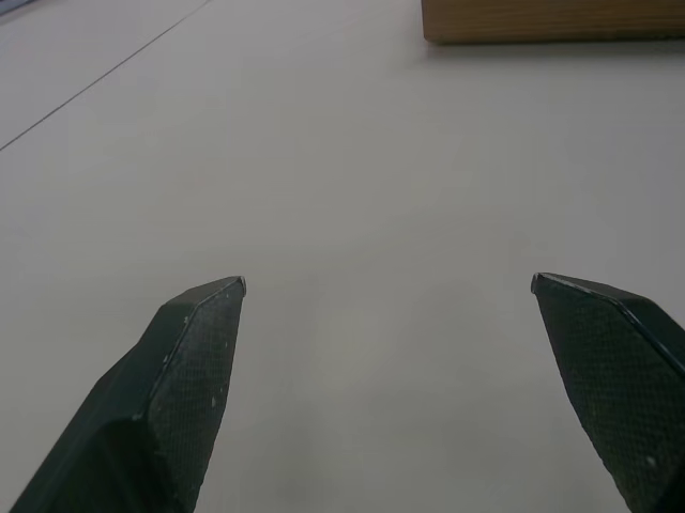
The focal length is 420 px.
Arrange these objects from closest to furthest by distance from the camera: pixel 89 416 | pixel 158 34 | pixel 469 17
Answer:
1. pixel 89 416
2. pixel 469 17
3. pixel 158 34

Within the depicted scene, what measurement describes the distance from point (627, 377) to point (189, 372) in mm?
71

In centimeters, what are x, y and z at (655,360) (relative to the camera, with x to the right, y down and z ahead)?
(4.7, 1.6, 6.3)

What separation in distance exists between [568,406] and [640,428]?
0.78 inches

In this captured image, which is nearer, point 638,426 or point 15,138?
point 638,426

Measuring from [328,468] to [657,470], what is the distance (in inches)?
2.14

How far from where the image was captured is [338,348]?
0.355 feet

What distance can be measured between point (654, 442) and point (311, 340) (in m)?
0.073

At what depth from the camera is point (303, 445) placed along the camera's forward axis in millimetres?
84

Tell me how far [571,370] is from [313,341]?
60 mm

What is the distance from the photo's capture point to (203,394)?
0.237 feet

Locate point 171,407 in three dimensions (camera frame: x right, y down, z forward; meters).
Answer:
(-0.025, 0.022, 0.061)

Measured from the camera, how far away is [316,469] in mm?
81

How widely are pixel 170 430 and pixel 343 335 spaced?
0.188 ft

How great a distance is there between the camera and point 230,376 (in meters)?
0.090

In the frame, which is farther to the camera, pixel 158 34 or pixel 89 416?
pixel 158 34

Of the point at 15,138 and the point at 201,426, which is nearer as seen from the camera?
the point at 201,426

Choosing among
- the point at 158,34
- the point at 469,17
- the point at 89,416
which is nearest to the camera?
the point at 89,416

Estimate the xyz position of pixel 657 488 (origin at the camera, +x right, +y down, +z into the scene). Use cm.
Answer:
(4.7, 3.5, 6.2)

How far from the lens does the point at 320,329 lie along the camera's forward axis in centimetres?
11.4

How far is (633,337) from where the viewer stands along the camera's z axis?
67 millimetres

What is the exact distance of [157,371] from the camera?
6.0 cm

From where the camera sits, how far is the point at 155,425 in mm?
57
